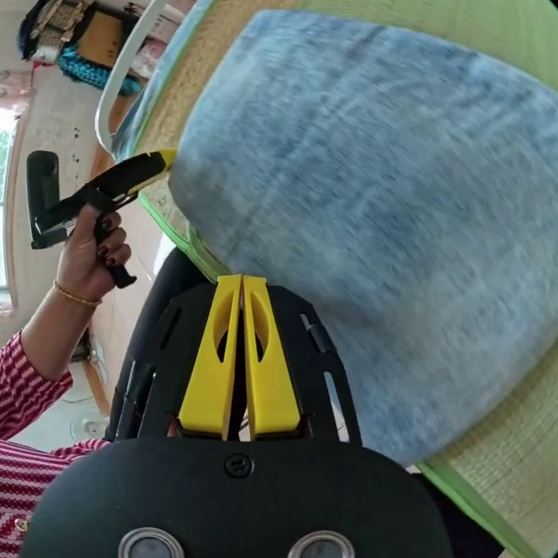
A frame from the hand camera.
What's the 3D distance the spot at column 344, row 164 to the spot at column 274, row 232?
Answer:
Around 9.0 cm
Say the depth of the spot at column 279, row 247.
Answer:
Around 23.1 cm
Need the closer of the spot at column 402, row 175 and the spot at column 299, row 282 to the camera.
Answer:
The spot at column 402, row 175
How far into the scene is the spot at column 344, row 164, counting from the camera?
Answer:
Around 18.6 cm
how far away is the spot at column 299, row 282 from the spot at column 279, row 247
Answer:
Around 3.9 cm
